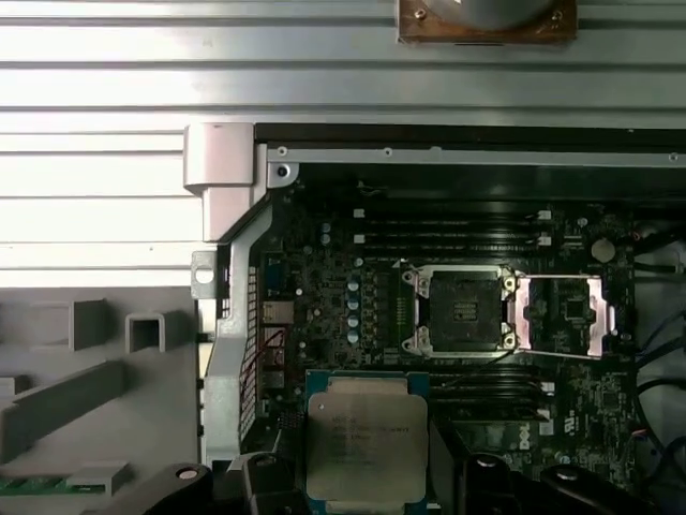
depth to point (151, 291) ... 36.2 cm
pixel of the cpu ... (367, 442)
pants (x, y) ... not in the image
